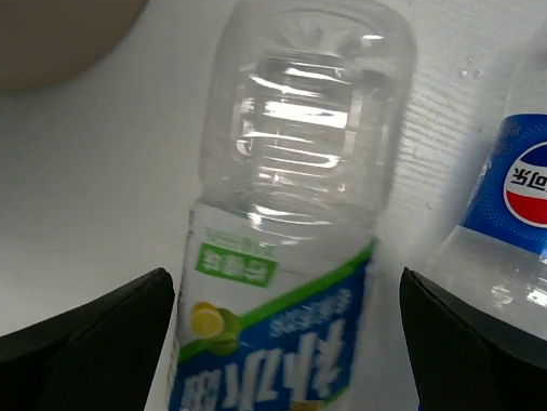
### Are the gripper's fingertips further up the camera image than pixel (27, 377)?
Yes.

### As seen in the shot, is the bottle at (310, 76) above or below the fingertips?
In the shot, the bottle at (310, 76) is above the fingertips.

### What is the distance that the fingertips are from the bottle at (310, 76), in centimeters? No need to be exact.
About 9 centimeters straight-line.

